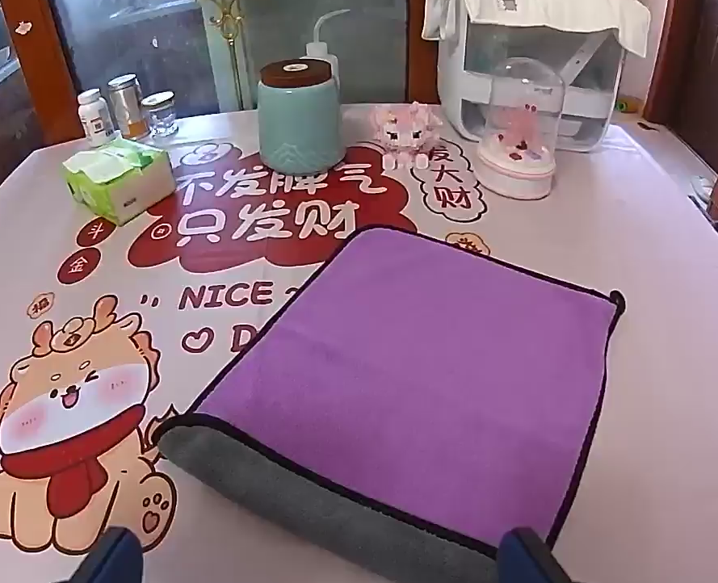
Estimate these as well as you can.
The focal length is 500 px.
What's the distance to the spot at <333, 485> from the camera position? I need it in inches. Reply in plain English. From where the picture was taken, the spot at <333, 485> is about 12.5 inches away.
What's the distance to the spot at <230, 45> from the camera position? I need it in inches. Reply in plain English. From where the picture was taken, the spot at <230, 45> is about 30.6 inches away.
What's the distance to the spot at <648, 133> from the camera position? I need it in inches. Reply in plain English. From where the picture was taken, the spot at <648, 133> is about 105.9 inches away.
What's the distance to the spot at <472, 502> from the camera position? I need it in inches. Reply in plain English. From where the picture was taken, the spot at <472, 502> is about 12.4 inches away.
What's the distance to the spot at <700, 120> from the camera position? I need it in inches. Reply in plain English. From where the picture was taken, the spot at <700, 120> is about 97.1 inches away.
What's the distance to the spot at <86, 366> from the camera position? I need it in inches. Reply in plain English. From where the picture was taken, the spot at <86, 366> is about 16.1 inches away.
